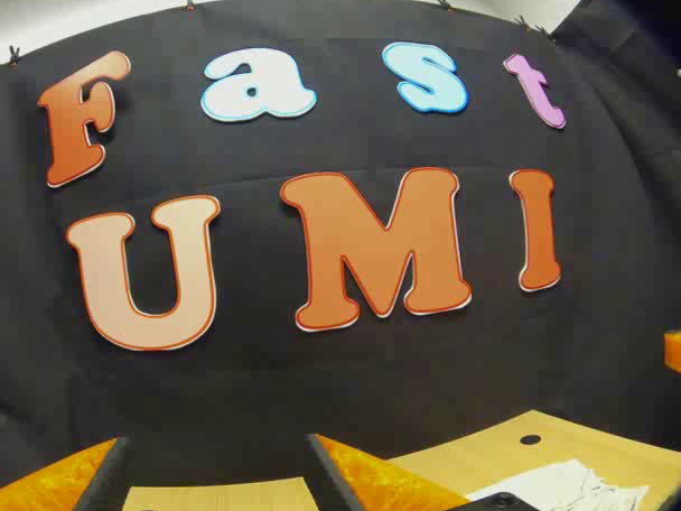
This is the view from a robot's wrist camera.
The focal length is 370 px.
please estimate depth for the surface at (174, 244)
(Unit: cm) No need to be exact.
59 cm

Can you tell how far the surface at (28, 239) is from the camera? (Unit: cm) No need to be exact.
51 cm

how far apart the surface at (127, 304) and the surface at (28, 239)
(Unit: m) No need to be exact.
0.27 m

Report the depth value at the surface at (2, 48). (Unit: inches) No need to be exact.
20 in

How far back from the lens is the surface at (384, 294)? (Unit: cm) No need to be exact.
68 cm

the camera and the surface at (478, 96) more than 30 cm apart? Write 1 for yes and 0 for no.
1

